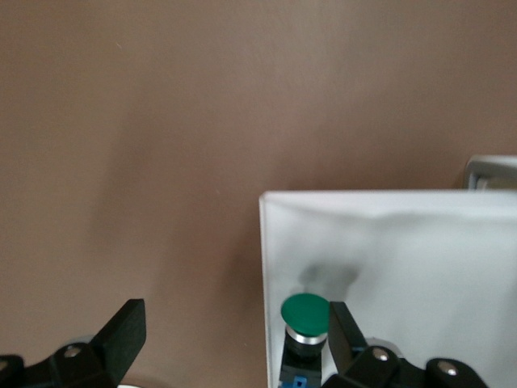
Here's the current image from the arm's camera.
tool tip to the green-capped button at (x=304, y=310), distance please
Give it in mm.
67 mm

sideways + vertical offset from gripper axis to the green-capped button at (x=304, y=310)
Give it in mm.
right by 41 mm; down by 25 mm

